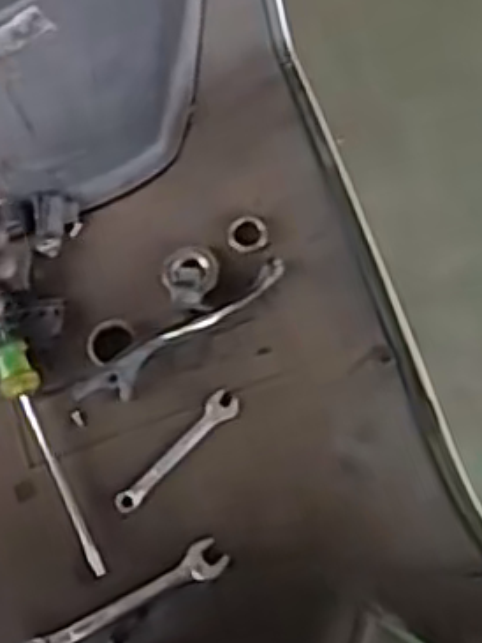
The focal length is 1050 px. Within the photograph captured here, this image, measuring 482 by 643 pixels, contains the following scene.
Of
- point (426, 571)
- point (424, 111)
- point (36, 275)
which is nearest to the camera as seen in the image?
point (426, 571)

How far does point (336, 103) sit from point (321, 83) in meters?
0.033

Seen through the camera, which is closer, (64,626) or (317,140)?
(64,626)

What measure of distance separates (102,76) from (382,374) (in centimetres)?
31.8

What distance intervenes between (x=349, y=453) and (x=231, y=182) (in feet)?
0.823

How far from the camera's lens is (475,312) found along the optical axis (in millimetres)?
1302

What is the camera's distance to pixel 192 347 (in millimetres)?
853

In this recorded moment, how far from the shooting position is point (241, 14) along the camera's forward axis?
0.912m

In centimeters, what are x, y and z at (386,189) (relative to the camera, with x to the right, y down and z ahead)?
(18.8, -17.2, 135.8)

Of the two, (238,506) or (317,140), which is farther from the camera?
(317,140)

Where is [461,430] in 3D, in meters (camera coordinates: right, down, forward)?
(0.264, 0.130, 1.266)

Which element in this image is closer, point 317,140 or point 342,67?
point 317,140

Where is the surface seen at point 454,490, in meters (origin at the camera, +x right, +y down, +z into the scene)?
(0.165, 0.130, 0.821)

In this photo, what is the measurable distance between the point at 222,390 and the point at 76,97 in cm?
25.3

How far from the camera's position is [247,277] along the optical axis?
858mm

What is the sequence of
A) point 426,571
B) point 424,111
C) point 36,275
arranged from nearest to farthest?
1. point 426,571
2. point 36,275
3. point 424,111

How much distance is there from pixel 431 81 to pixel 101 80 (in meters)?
0.685

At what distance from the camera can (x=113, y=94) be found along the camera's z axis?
0.802 m

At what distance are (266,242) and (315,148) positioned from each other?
0.344ft

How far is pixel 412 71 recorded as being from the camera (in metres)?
1.362

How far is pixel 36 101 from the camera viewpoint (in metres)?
0.796

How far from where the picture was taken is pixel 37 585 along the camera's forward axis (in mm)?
816

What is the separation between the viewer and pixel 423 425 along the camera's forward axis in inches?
32.99
